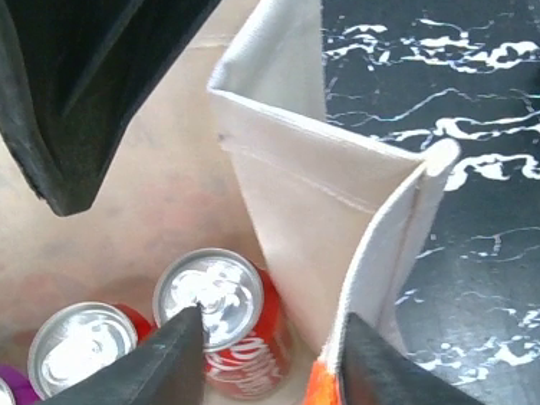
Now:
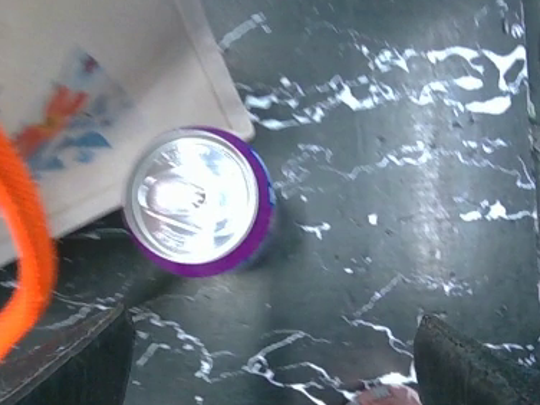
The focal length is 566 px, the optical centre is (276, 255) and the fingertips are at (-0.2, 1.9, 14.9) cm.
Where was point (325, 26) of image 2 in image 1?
[471, 295]
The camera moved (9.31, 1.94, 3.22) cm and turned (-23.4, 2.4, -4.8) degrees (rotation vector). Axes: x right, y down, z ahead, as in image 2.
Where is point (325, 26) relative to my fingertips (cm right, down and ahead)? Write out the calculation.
In image 1: (471, 295)
Lens distortion: small
Corrected for the turn = (471, 295) rotated by (23.4, -2.4, 4.8) degrees = (460, 74)
Shift in x = 460 − 325 = 135 px
Pixels from centre = 460 − 276 = 184 px
Depth = (focal length × move right − pixels from centre × move ahead) / shift = (566 × 9.31 − 184 × 3.22) / 135 = (5269.46 − 592.48) / 135 = 4676.98 / 135 = 34.6 cm
Right of the camera = (x − centre x) × depth / focal length = (325 − 276) × 34.6 / 566 = 3.0 cm
Down from the camera = (y − centre y) × depth / focal length = (26 − 255) × 34.6 / 566 = -14.0 cm
From the fingertips = (right, down, depth) − fingertips = (3.0, -14.0, 34.6) − (-0.2, 1.9, 14.9) = (3.2, -15.9, 19.7) cm
Between the fingers? no
